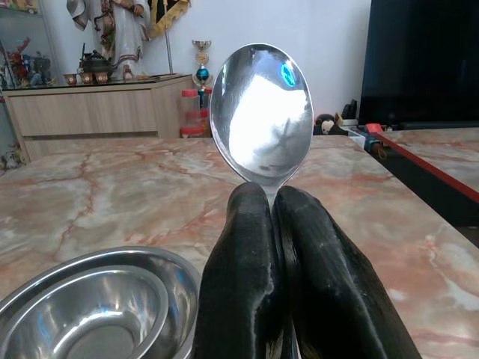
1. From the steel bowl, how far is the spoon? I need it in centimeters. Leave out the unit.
22.9
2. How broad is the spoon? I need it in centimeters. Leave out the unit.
4.6
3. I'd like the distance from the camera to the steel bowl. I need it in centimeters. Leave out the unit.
25.0
